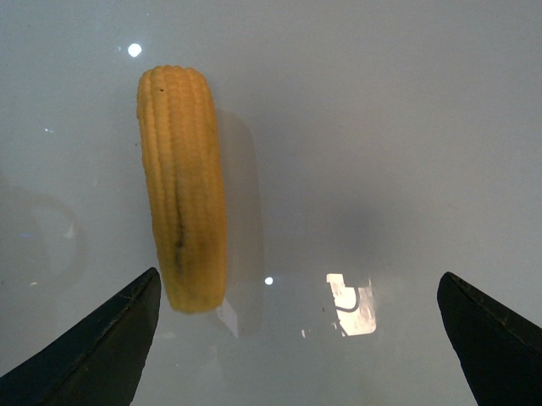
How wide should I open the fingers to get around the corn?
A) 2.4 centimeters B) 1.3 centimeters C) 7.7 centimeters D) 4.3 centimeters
D
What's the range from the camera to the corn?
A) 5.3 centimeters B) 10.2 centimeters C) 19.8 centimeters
C
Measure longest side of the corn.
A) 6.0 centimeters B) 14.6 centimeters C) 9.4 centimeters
B
